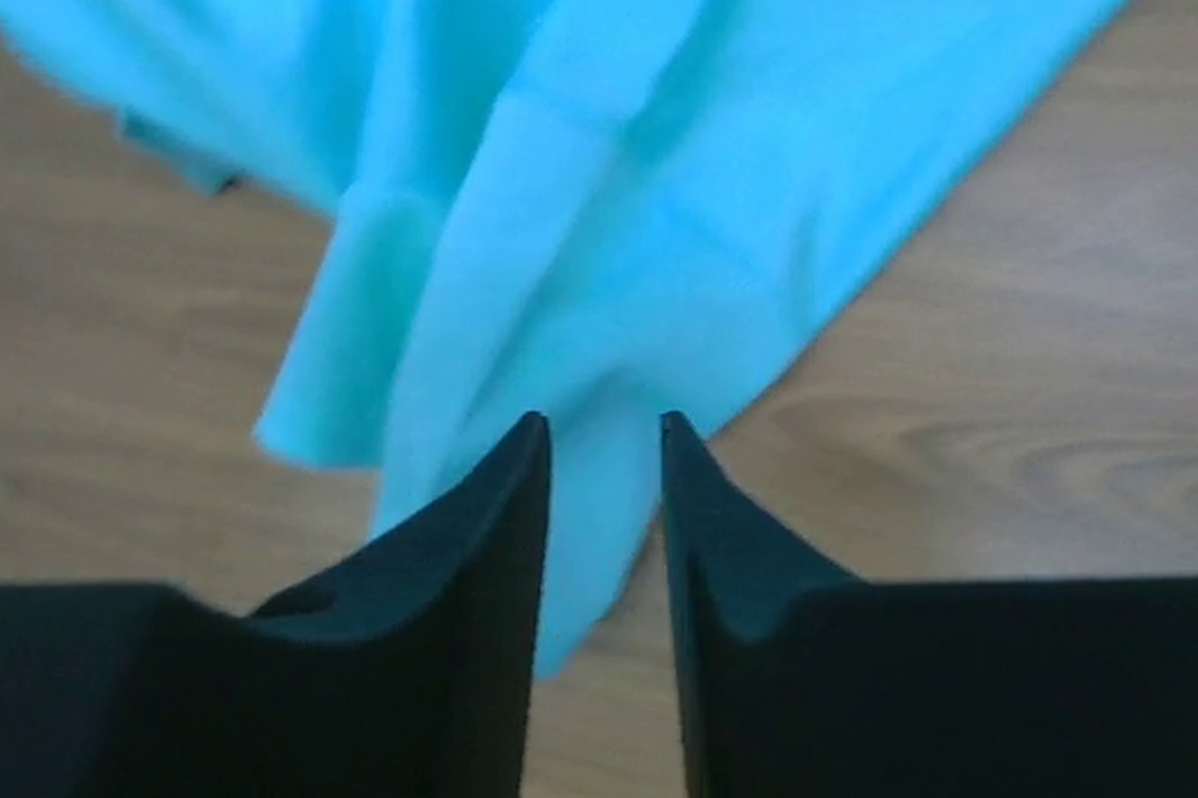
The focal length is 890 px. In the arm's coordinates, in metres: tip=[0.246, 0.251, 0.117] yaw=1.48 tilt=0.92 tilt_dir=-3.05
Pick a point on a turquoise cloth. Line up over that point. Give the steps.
Turquoise cloth: pixel (622, 53)
Where the gripper would land: (689, 400)
Error right in the picture: about -0.014 m
Error up in the picture: about 0.090 m
Picture right, in the arm's axes = (cos(yaw), sin(yaw)) = (cos(1.48), sin(1.48)) = (0.091, 0.996)
Picture up, in the arm's axes = (-sin(yaw), cos(yaw)) = (-0.996, 0.091)
Move = error right * picture right + error up * picture up = -0.014 * (0.091, 0.996) + 0.090 * (-0.996, 0.091) = (-0.091, -0.006) m
Target = tip + move = (0.246, 0.251) + (-0.091, -0.006) = (0.155, 0.245) m
Length of the move = sqrt((-0.091)^2 + (-0.006)^2) = 0.091 m
Already lined up (within 0.02 m)? 0.091 >= 0.02, so no
